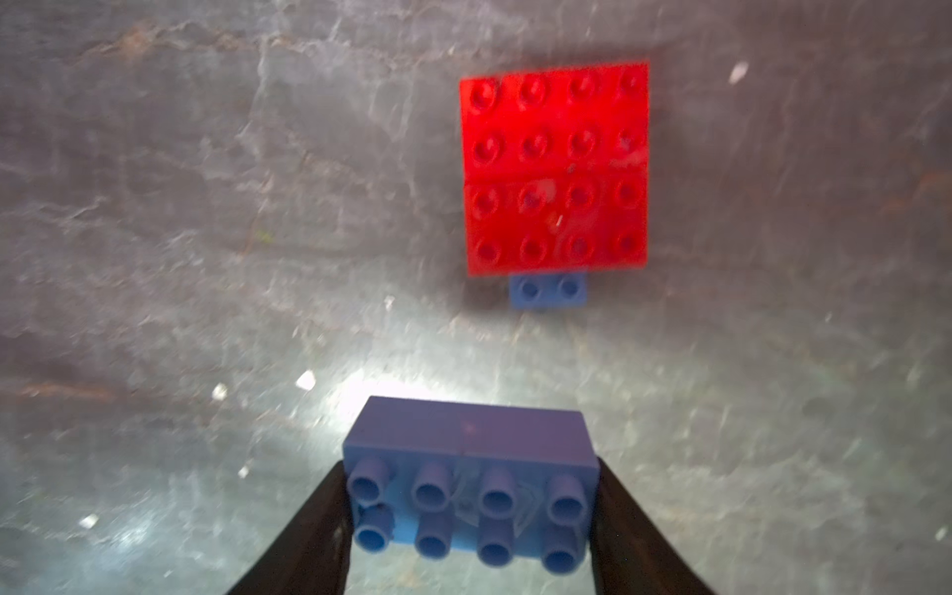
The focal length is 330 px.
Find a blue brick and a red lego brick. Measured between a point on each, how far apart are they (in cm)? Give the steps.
Blue brick: pixel (471, 478), depth ≈ 8.2 cm
Red lego brick: pixel (557, 127), depth ≈ 11.5 cm
Offset in the image plane ≈ 10.0 cm
Depth offset = 11.5 − 8.2 = 3.3 cm
Total distance = √(offset in the image plane² + depth offset²) = √(10.0² + 3.3²) = 10.5 cm
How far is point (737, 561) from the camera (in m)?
0.17
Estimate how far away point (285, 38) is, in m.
0.15
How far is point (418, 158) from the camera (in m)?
0.15
